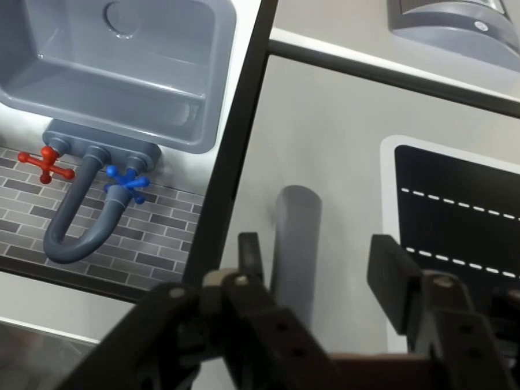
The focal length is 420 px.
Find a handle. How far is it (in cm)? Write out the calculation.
Pixel: (297, 231)
Opposite edges: (273, 253), (316, 257)
Apparent size = √((316 - 273)² + (257 - 253)²) = 43 px
True size ≈ 1.6 cm
Depth = focal length · true size / apparent size = 420 · 1.6 / 43 = 15.6 cm
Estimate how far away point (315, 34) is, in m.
0.286
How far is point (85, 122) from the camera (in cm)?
46.8
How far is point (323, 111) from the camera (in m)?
0.253
